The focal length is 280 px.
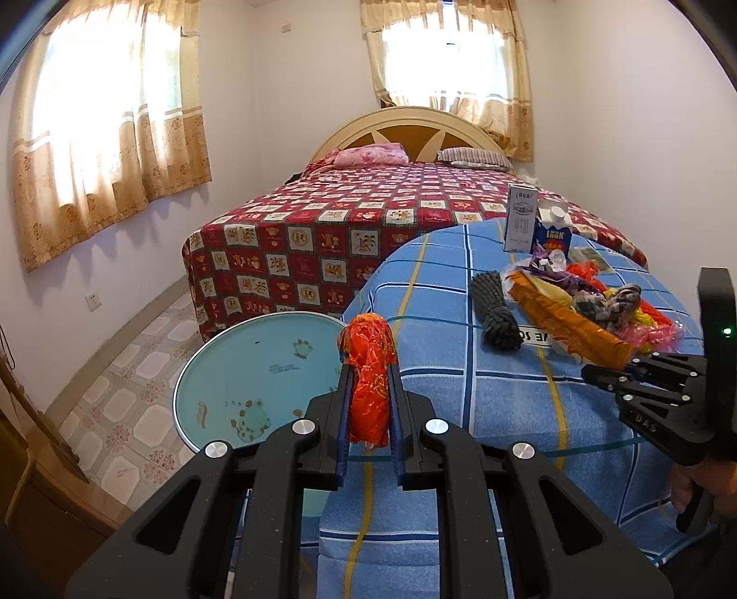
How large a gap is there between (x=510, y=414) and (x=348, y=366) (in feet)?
0.519

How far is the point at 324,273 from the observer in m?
0.882

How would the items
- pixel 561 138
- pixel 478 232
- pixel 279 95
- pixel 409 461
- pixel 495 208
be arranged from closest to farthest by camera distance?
pixel 409 461, pixel 478 232, pixel 495 208, pixel 561 138, pixel 279 95

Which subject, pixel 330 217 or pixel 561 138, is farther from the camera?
pixel 561 138

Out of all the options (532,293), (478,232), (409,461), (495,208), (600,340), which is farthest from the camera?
(495,208)

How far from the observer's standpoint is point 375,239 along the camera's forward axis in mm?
793

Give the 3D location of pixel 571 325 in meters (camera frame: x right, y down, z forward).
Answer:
(0.172, 0.019, 0.196)

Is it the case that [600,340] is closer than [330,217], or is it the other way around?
[600,340]

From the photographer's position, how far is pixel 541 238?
45.3 centimetres

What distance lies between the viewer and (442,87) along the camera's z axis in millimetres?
2019

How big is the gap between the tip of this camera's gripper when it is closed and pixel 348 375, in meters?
0.026

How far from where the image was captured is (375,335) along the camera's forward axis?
12.8 centimetres

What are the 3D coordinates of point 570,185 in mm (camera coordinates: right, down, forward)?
(2041, -1190, 2173)

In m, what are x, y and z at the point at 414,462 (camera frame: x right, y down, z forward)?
(0.012, 0.042, 0.065)

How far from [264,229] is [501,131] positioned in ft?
8.024

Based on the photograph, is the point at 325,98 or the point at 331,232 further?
the point at 325,98

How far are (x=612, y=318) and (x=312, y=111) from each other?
2.953 m

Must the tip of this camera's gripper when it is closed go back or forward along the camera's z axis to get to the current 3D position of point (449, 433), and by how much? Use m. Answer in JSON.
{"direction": "back", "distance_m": 0.059}

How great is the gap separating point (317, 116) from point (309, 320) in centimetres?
275.9

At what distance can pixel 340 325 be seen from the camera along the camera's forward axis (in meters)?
0.329

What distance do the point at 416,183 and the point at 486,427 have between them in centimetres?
128.8

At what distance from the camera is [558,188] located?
7.303ft

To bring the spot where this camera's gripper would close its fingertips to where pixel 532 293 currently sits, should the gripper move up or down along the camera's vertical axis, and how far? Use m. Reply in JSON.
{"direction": "up", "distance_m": 0.043}

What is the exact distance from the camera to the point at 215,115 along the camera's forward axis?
1.743m

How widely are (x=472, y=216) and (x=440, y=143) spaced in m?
1.998

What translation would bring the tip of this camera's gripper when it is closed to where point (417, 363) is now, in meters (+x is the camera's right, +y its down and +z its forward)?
(0.044, 0.021, 0.123)

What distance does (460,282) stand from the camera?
1.279ft
